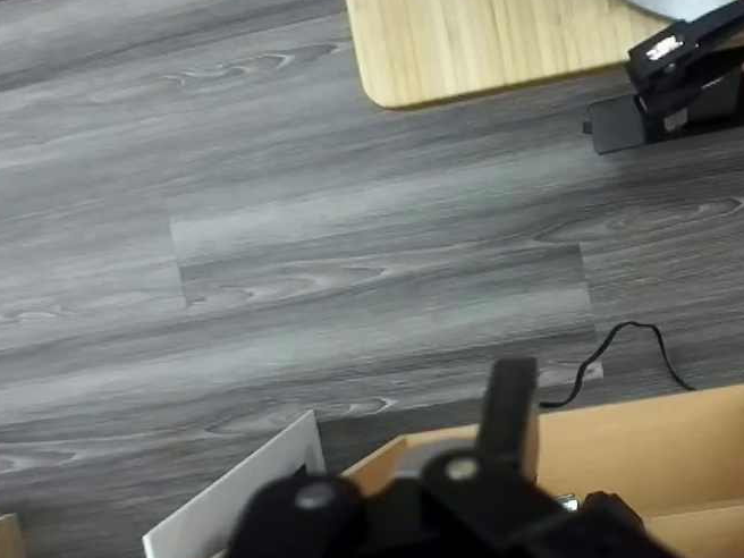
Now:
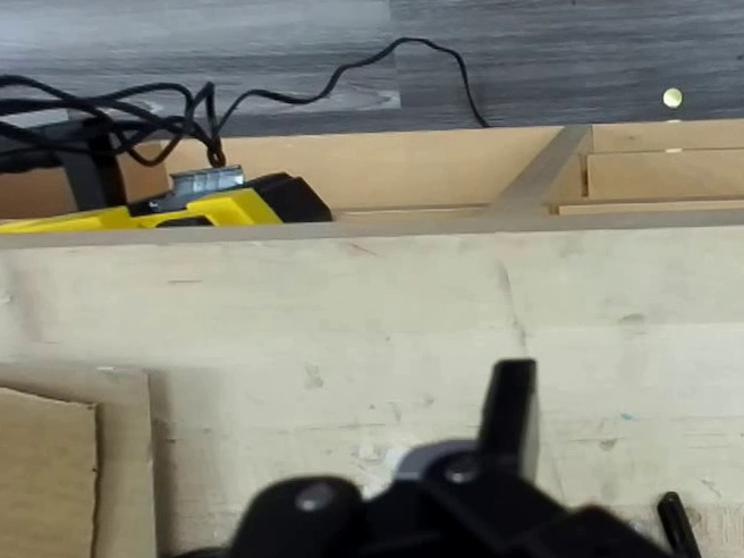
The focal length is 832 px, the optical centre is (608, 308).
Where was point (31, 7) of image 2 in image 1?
[287, 331]
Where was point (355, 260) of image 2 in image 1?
out of view
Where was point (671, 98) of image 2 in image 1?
out of view
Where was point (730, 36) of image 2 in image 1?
out of view
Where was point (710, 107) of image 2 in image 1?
out of view
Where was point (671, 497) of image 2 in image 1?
out of view
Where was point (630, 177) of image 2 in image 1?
out of view
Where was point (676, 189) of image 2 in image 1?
out of view
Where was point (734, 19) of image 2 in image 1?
out of view
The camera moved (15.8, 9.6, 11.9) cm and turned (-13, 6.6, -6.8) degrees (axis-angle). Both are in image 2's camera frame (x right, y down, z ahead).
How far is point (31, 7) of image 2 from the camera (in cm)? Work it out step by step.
Match in image 1: (287, 331)
Lens distortion: small
Without the rotation = (287, 331) rotated by (13, -6.6, 6.8) degrees = (172, 88)
Shift in x = 172 − 31 = 141 px
Pixels from centre = 172 − 608 = -436 px
Depth = (focal length × move right − pixels from centre × move ahead) / shift = (832 × 15.8 − (-436) × 11.9) / 141 = (13145.6 − (-5188.4)) / 141 = 18334 / 141 = 130.0 cm
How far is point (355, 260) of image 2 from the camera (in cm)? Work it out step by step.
Match in image 1: out of view, so can't triangulate
Estimated depth ≈ 37.4 cm
